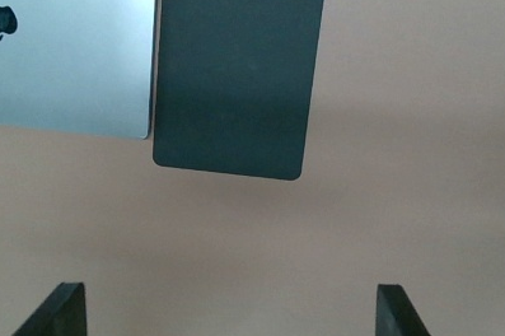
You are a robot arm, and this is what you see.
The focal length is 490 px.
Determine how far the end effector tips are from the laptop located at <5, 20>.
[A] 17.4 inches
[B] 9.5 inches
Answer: [A]
